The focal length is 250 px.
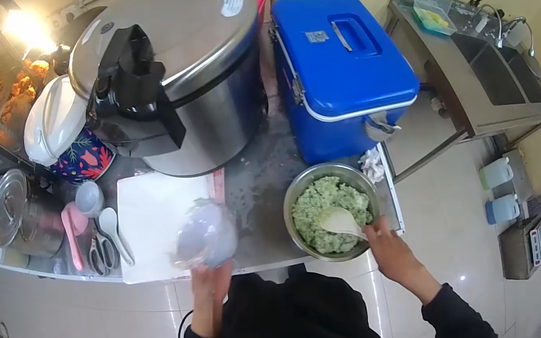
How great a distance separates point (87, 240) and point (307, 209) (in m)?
0.576

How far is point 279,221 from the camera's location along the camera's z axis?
56.8 cm

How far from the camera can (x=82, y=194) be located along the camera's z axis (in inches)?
20.77

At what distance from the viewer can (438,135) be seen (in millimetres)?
1556

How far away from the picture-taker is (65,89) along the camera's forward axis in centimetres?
45.6

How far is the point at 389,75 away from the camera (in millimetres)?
386

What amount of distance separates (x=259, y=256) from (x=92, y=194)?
469 mm

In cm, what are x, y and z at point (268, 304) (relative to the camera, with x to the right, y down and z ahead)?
(-0.9, 62.1, 101.9)

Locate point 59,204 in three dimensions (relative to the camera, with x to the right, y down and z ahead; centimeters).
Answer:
(-63.6, 11.5, 54.6)

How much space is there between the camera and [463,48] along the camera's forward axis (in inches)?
46.48

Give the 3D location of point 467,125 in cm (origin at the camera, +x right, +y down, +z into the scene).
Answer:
(71.3, -15.0, 68.5)

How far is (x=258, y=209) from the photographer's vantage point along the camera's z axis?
0.576 metres

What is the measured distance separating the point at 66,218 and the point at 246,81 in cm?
57.7

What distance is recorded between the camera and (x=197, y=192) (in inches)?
22.95

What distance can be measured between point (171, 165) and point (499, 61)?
1.622 meters

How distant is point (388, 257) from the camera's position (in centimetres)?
37.9
